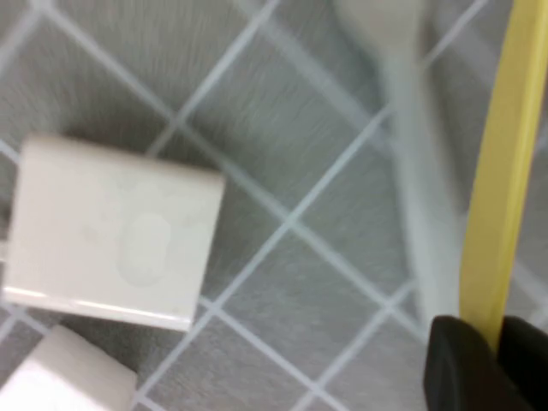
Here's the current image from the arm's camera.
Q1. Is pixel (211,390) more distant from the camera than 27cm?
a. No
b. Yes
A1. a

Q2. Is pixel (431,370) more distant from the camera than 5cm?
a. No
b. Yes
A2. b

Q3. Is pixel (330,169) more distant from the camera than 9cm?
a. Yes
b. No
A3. a

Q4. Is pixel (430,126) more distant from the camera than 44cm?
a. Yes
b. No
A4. b

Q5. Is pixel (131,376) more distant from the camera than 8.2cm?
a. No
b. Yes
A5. b

